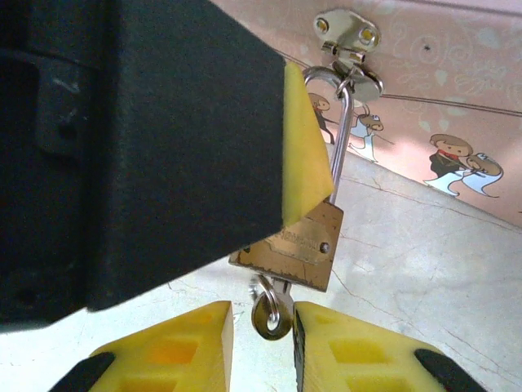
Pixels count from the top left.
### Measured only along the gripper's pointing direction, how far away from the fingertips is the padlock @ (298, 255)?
Roughly 0.2 in.

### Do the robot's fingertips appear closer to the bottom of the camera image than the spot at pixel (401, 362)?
No.

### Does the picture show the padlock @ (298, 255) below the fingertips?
No.

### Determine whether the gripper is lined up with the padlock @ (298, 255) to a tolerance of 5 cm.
Yes.

